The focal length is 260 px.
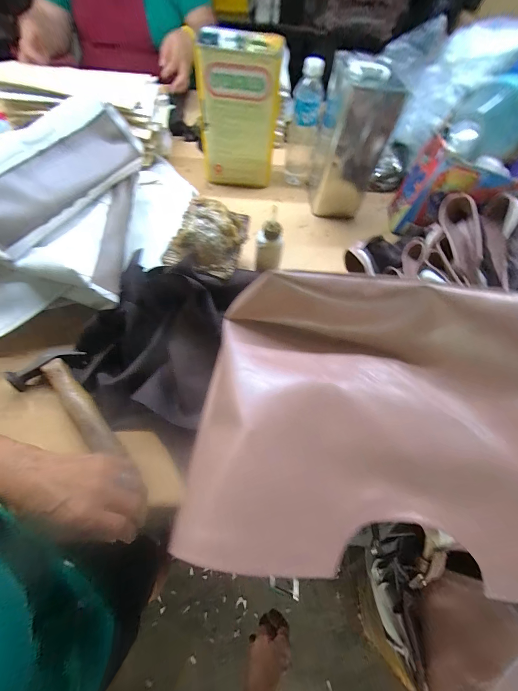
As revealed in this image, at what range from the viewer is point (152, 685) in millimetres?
770

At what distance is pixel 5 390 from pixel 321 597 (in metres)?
1.109

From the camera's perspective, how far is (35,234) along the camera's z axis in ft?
1.259

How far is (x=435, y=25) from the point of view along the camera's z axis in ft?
1.841

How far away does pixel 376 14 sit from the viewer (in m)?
1.428

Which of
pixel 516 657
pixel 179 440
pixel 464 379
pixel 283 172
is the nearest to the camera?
pixel 464 379

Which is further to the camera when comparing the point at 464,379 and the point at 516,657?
the point at 516,657

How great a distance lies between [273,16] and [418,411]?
2.293 metres

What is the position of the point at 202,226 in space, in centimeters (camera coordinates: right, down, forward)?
(-8.4, -17.7, 38.0)

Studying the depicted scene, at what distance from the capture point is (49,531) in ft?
0.722

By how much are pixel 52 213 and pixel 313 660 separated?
136.3 cm

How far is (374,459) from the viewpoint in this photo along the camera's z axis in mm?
216

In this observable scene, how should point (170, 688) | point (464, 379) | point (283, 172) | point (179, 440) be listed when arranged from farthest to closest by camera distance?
point (170, 688) > point (283, 172) > point (179, 440) > point (464, 379)

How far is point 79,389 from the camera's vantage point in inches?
14.11

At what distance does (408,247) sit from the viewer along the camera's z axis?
19.61 inches

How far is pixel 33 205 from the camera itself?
0.386 meters

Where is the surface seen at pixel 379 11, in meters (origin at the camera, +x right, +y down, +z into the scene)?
(0.669, -1.858, 1.422)

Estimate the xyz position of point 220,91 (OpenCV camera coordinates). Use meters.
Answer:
(-0.073, -0.486, 0.489)

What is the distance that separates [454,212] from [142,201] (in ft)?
2.023

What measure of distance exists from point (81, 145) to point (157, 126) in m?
0.262

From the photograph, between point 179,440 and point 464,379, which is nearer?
point 464,379

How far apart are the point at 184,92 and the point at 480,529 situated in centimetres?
120.1

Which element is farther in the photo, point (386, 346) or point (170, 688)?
point (170, 688)
